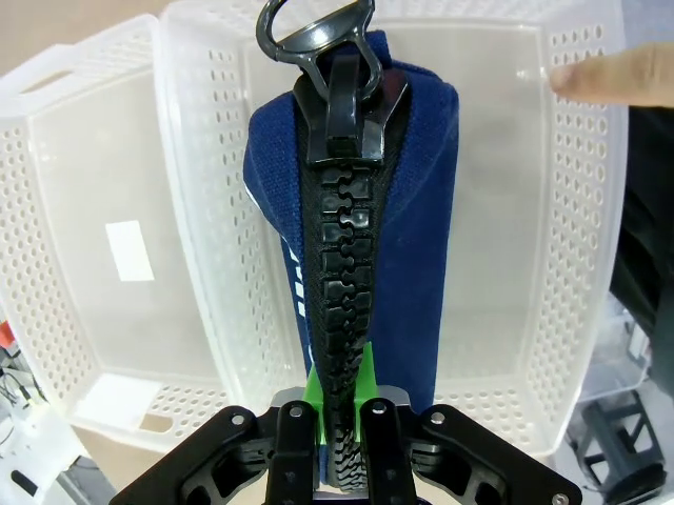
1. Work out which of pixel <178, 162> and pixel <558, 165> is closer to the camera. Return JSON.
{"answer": "pixel <178, 162>"}
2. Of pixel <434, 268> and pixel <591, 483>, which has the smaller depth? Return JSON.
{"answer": "pixel <434, 268>"}
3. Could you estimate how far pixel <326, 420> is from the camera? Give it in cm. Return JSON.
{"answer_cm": 11.4}
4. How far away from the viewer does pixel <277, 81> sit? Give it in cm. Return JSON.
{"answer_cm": 21.1}
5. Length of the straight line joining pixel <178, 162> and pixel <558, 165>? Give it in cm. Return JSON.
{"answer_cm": 20.9}
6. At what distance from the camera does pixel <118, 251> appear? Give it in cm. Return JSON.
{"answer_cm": 27.2}
